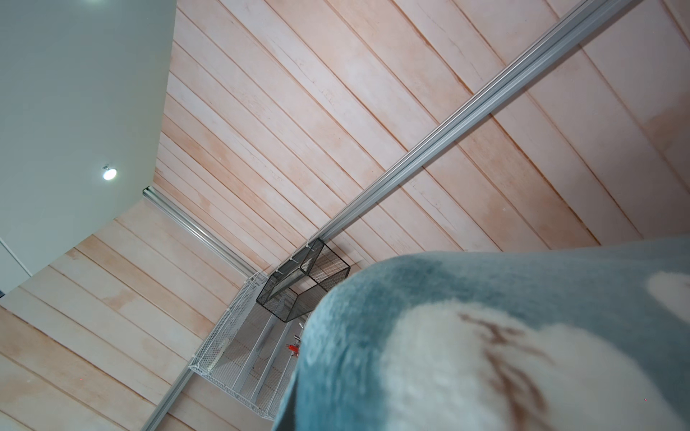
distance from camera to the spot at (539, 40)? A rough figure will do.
~0.32 m

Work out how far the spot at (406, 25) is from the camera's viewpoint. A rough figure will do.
~0.38 m

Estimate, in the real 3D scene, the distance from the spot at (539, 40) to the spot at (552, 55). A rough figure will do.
~0.03 m

